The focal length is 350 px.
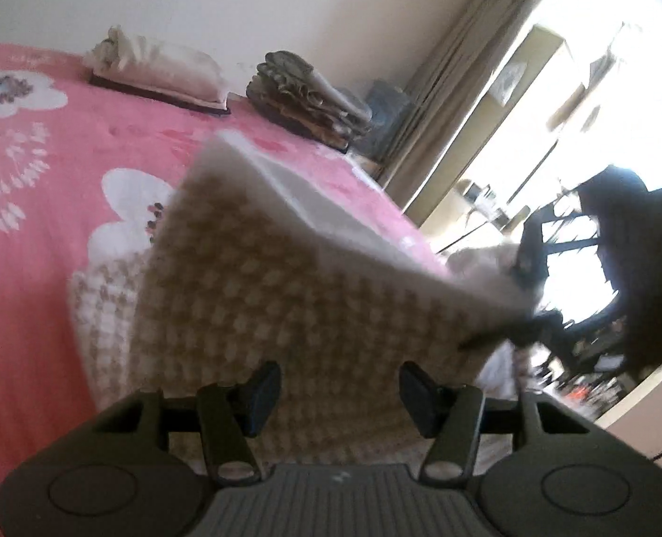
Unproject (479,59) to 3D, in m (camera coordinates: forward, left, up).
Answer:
(1.420, -0.727, 1.051)

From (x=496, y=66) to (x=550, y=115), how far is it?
76.6 cm

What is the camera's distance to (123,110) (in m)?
0.43

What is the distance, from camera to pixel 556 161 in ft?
6.84

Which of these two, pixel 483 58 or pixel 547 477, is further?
pixel 483 58

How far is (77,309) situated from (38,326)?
29 mm

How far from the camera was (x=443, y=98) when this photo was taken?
1.54m

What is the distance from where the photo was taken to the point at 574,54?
1443 millimetres

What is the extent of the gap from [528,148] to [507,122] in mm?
381

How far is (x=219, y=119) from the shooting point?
60.5 cm

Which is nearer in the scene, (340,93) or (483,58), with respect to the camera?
(340,93)

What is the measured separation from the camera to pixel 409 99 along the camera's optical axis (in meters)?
1.57

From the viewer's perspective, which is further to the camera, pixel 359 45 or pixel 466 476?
pixel 359 45

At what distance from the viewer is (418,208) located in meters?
1.96

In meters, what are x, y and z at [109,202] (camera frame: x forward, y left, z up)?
(0.272, 0.201, 0.062)

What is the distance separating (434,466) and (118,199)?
1.082ft

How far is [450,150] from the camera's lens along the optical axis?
1763 millimetres
